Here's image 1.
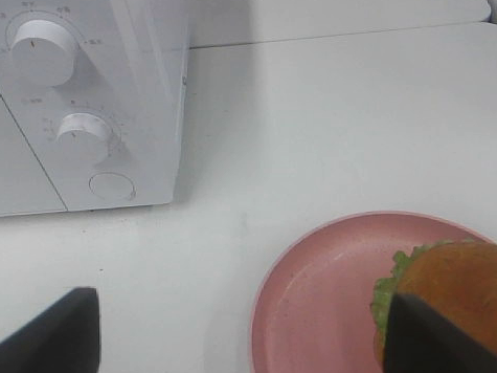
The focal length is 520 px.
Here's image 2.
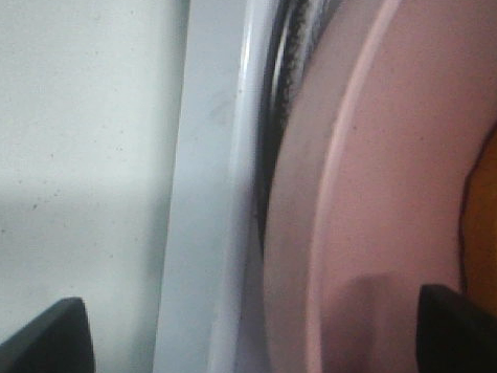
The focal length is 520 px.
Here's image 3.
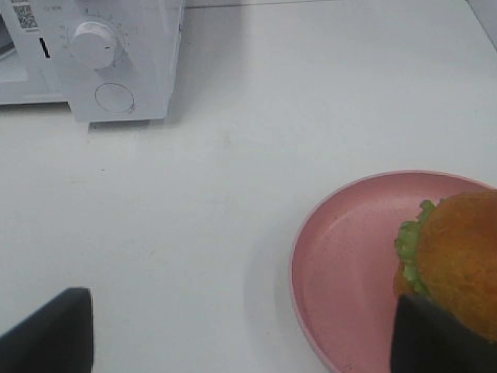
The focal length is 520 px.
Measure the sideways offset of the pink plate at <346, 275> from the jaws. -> Right by 0.081 metres.
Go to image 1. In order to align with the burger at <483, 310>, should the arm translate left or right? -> Right.
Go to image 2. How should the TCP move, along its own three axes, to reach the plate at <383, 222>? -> Right by 0.037 metres; up by 0.014 metres; forward by 0.027 metres.
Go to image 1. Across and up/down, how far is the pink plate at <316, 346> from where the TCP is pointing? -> Right by 0.052 metres; down by 0.157 metres.
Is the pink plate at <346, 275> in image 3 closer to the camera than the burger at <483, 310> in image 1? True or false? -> False.
